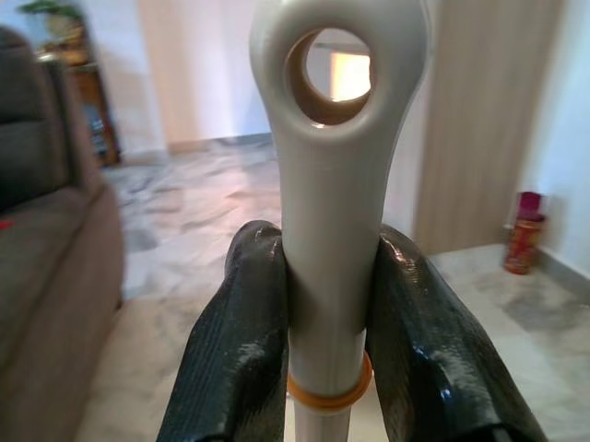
**For this image, determine the depth of pixel (333, 410). Roughly is fine. Reply in plain English.**
Maybe 11 cm.

**What's the depth of pixel (352, 128) in this frame? Roughly is fine. Reply in plain English.**
The depth is 6 cm.

**What's farther from the viewpoint: pixel (56, 217) or the pale broom handle at (332, 230)? Reply in plain English.**
Pixel (56, 217) is the more distant one.

**Kindly provide the distance between pixel (56, 217) and pixel (306, 230). Roughly is fine. Reply in plain English.**
They're about 99 cm apart.

**which is nearer, pixel (306, 230) or pixel (71, 140)
Reply in plain English.**
The closer one is pixel (306, 230).

**what is distance between the pale broom handle at (332, 230) and pixel (352, 128)
Roughly is fine. Reply in plain English.**
That's roughly 2 cm.

**Please identify which of pixel (393, 115) and pixel (60, 364) is nearest the camera. Reply in plain English.**
Pixel (393, 115) is nearer the lens.

